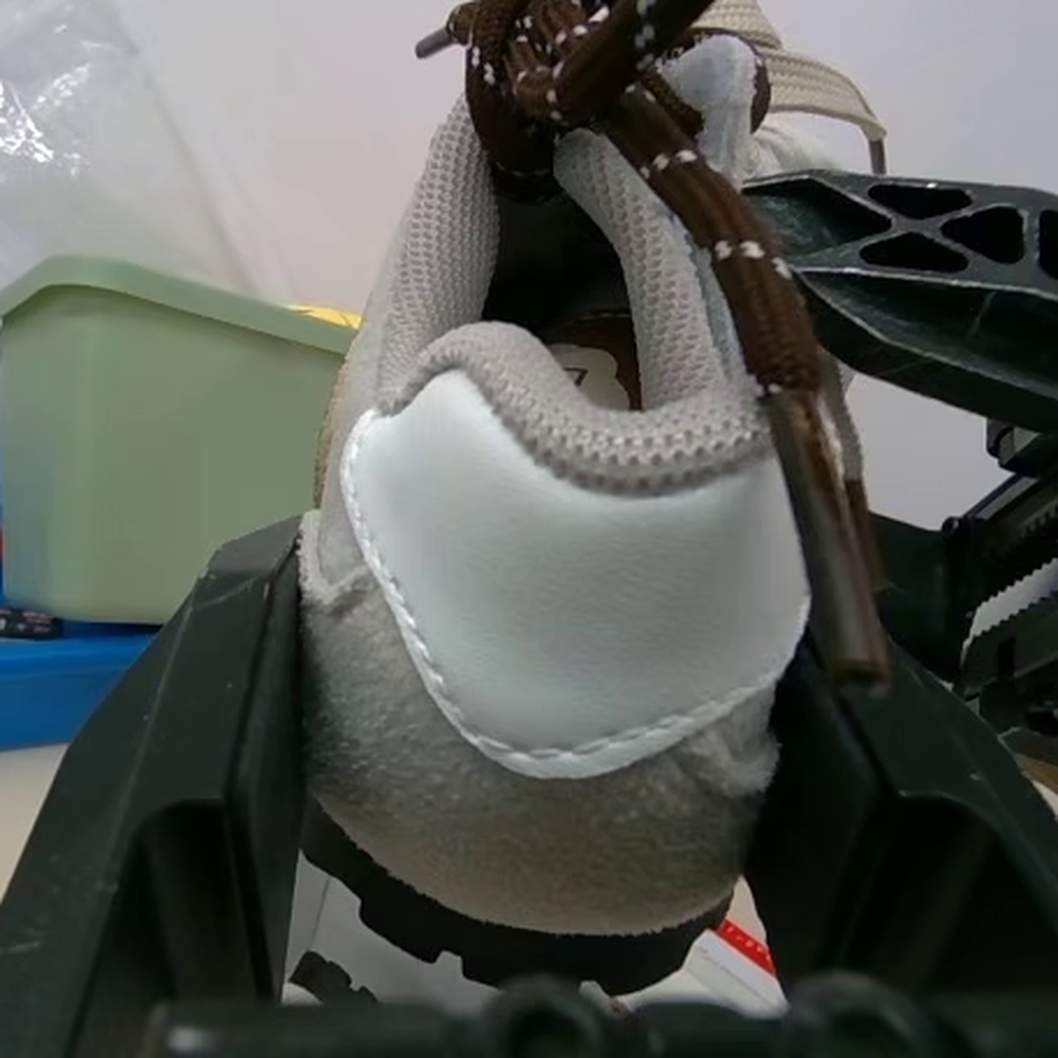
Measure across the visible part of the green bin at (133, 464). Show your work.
Real span ≈ 15.6 cm
Opposite edges: (95, 622), (180, 278)
Apparent span = √((180 − 95)² + (622 − 278)²) = 354 px
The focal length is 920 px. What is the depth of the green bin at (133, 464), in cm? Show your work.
Distance from the camera = focal length × real span / apparent span = 920 × 15.6 / 354 = 40.5 cm
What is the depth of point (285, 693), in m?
0.076
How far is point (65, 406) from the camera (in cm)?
38.9
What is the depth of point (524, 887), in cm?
7.4
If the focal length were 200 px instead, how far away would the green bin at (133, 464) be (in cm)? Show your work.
Distance from the camera = focal length × real span / apparent span = 200 × 15.6 / 354 = 8.8 cm
